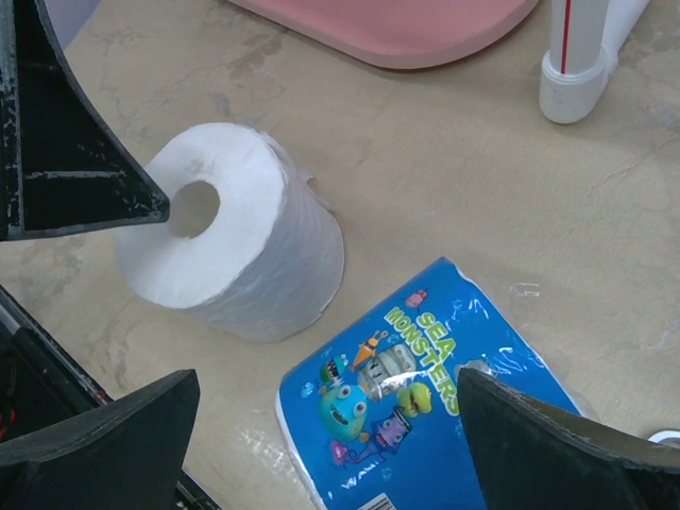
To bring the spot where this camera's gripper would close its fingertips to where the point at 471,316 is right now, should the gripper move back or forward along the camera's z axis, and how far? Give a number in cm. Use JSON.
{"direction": "forward", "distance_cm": 3.5}

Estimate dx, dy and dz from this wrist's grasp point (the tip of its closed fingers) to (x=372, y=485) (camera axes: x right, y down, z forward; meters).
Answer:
(0.017, 0.048, 0.025)

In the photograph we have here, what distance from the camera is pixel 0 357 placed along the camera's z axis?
0.378m

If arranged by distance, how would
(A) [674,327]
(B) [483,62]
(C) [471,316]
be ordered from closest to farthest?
(C) [471,316], (A) [674,327], (B) [483,62]

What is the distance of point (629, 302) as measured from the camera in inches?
10.12

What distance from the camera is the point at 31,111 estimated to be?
0.171 meters

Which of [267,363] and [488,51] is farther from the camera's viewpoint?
[488,51]

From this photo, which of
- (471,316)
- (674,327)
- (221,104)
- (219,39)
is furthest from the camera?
(219,39)

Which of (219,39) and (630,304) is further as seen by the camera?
(219,39)

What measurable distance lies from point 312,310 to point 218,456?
0.392ft

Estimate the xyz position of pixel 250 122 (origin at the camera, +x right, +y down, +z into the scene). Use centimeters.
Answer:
(-7.9, -11.6, 40.5)

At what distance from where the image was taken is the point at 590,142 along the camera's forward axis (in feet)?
0.971

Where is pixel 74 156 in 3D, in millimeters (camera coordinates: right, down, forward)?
(-110, -41, 188)

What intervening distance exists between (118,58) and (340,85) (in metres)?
0.291

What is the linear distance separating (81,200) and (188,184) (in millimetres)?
76

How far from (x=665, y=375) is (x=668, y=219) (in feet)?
0.291

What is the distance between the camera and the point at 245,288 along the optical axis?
0.241 metres

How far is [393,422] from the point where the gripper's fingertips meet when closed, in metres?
0.046

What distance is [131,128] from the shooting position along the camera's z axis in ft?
1.514

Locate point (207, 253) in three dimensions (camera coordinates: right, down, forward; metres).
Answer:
(-0.070, -0.001, 0.242)

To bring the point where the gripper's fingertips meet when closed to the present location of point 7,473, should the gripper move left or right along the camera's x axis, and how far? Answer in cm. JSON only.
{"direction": "left", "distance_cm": 3.8}

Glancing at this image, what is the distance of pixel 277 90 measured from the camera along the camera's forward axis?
16.06 inches

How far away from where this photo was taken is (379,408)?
0.178 m

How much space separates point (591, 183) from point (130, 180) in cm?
26.4

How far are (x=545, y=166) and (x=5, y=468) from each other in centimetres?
31.2

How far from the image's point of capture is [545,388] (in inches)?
6.50

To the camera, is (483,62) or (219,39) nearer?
(483,62)
